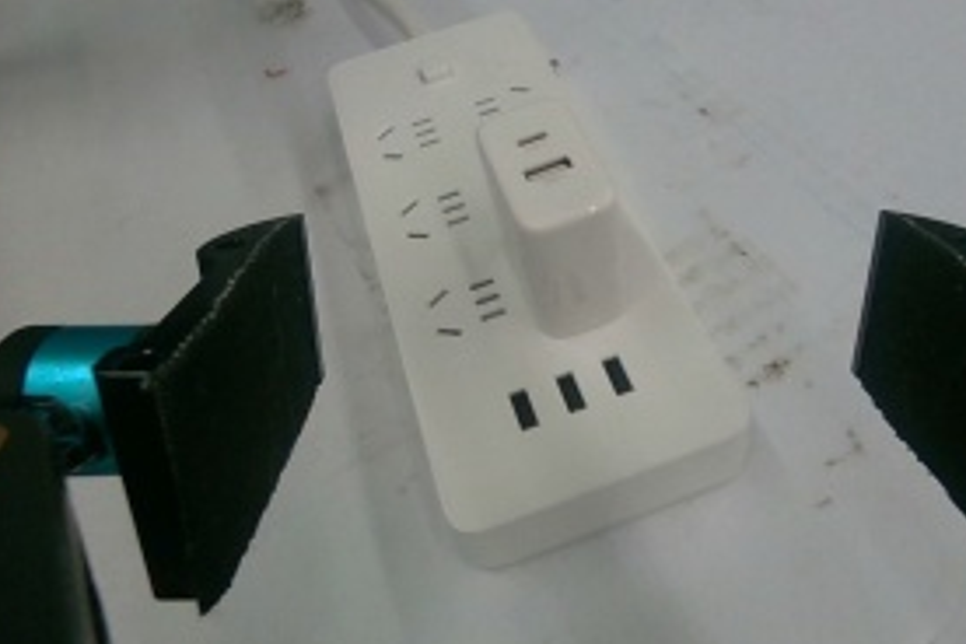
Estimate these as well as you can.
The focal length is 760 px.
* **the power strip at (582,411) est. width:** 8 centimeters
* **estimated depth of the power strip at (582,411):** 21 centimeters
